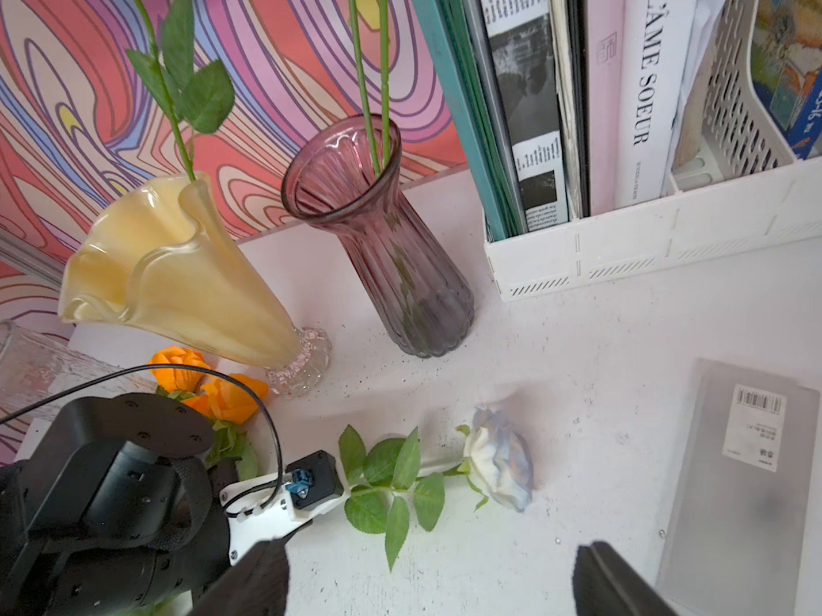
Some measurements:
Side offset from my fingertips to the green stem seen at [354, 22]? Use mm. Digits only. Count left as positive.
58
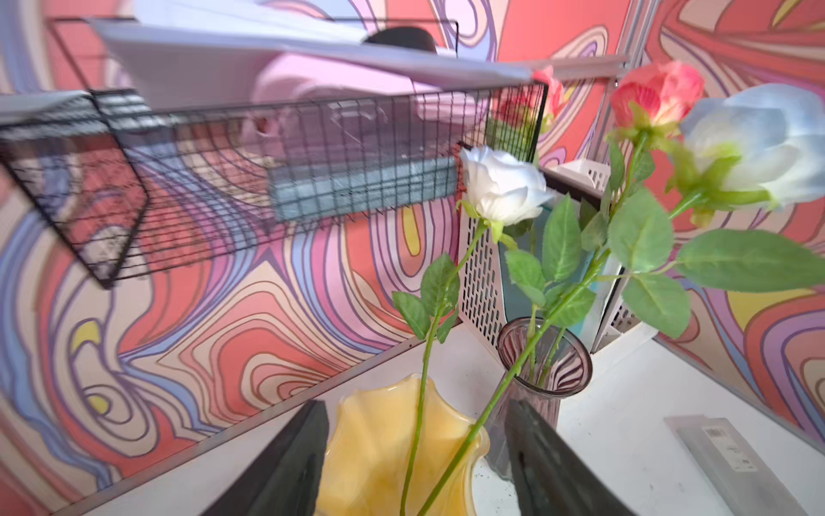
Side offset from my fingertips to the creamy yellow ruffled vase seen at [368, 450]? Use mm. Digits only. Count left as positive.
42
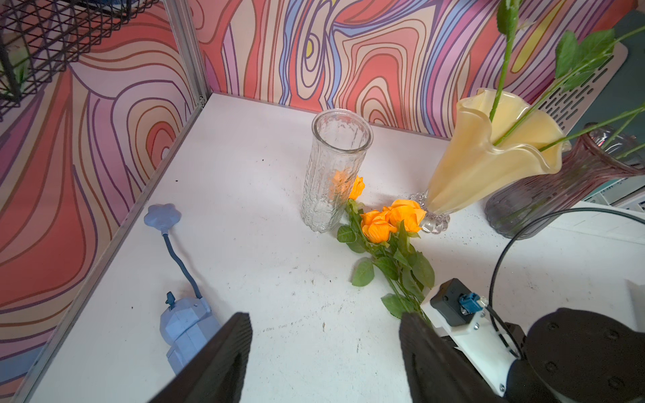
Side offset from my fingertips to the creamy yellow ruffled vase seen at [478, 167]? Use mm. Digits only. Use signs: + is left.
-209
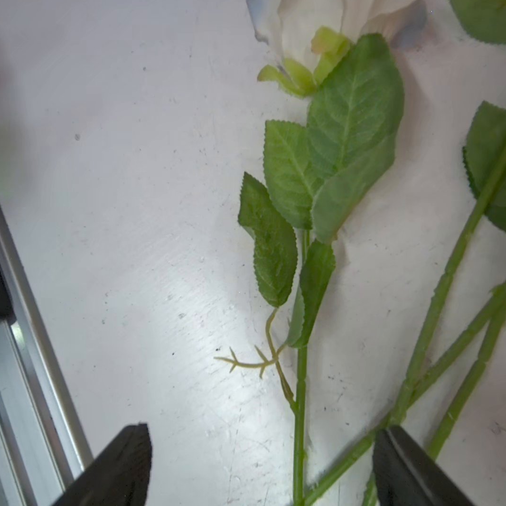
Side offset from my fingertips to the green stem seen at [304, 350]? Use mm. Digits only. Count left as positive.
-18
